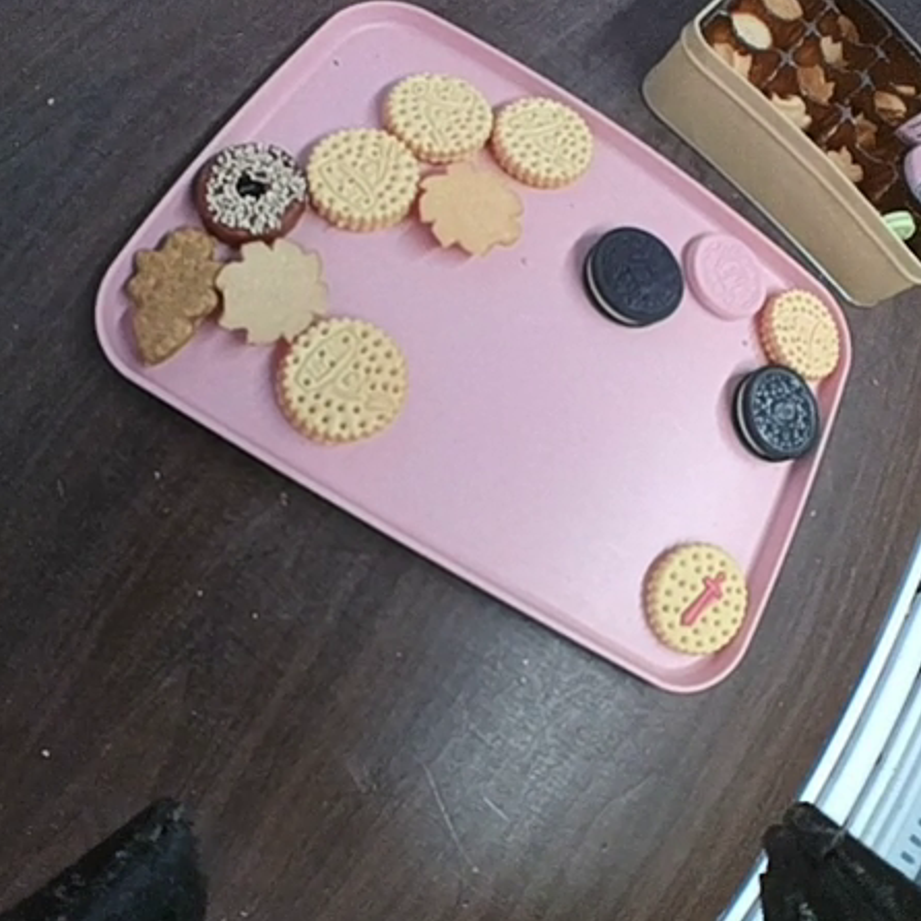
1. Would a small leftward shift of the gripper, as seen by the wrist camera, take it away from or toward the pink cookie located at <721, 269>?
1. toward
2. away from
2
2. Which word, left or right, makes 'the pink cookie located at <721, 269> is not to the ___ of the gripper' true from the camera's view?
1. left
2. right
1
